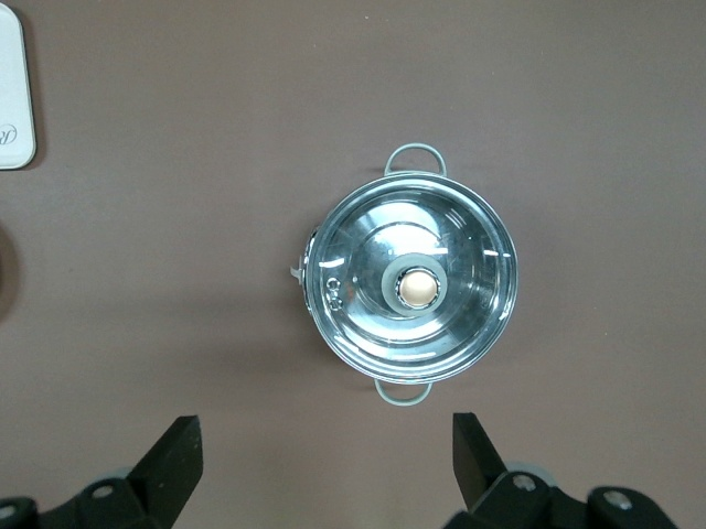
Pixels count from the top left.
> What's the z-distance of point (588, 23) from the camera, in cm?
58.3 cm.
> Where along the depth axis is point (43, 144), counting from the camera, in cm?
59.3 cm.
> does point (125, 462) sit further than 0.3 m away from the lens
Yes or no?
Yes.
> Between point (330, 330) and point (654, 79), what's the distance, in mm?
566 mm.
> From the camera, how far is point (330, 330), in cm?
49.5 cm.
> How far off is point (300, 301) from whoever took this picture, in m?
0.618 m.
